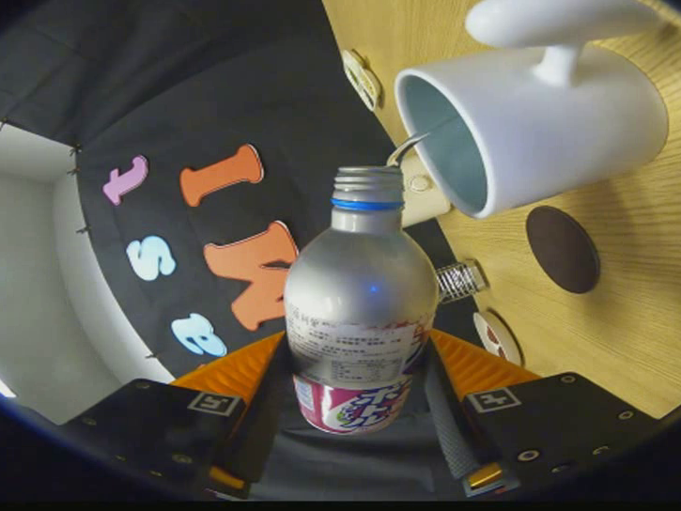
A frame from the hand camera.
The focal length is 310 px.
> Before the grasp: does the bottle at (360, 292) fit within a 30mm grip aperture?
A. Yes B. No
B. No
